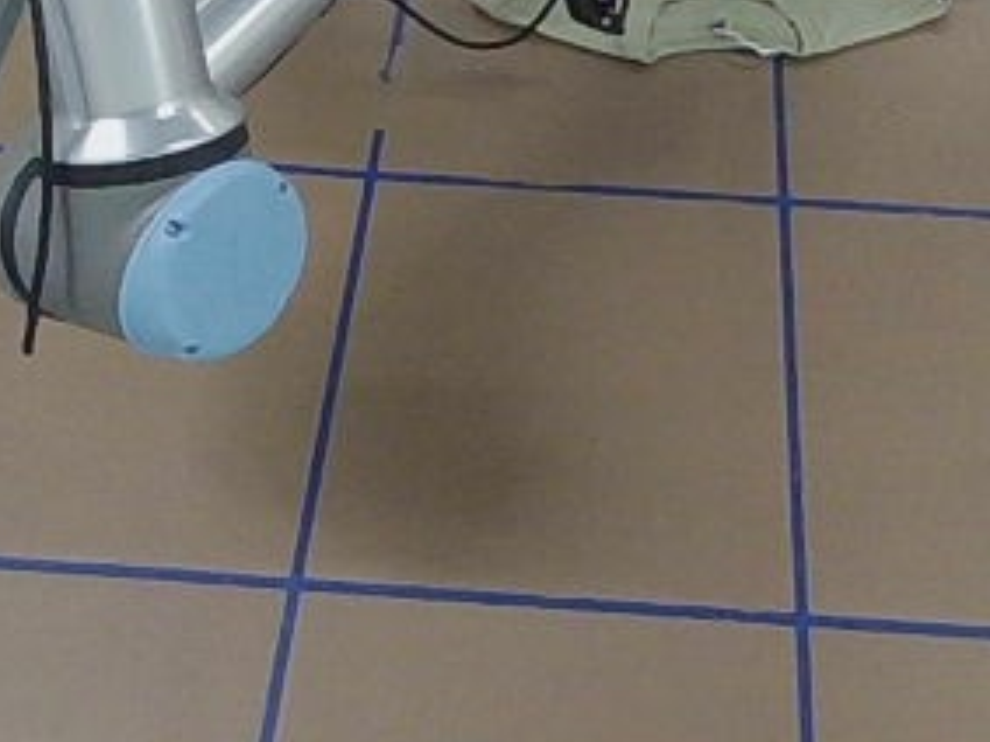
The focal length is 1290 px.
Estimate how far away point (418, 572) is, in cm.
102.7
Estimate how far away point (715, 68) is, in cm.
133.4
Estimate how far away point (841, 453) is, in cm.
108.7
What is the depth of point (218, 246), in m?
0.70
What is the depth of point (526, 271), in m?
1.19
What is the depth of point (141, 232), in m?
0.69
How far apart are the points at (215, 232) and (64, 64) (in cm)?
11.8
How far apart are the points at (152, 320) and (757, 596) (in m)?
0.55
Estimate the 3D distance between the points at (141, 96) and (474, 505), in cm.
50.4
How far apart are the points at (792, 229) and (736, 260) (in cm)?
6.7
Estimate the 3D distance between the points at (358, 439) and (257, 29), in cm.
37.1
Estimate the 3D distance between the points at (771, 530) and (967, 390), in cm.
22.3
